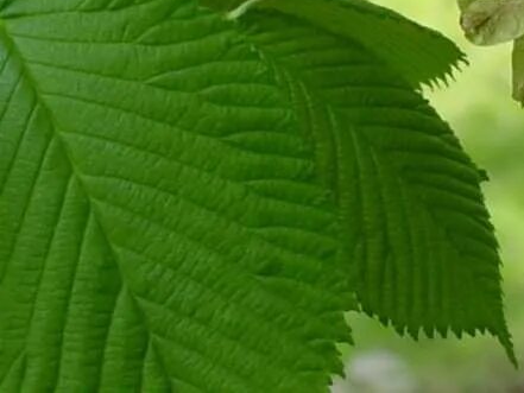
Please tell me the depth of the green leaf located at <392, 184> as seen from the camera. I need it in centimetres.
33.8

